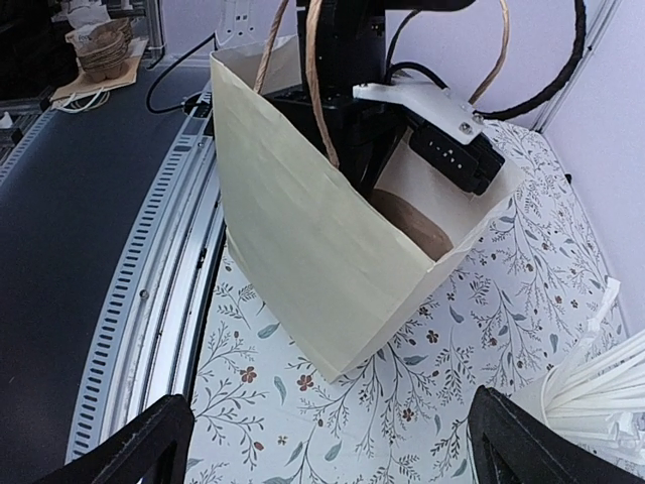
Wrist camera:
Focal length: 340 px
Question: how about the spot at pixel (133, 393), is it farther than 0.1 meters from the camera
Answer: Yes.

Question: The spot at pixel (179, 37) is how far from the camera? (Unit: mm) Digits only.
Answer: 674

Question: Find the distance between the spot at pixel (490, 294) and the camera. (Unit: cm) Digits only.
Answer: 45.4

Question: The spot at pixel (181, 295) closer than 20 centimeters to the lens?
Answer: No.

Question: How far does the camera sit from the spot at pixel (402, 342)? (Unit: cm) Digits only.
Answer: 39.8

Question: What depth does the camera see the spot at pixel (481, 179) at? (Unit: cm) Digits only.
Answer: 17.5

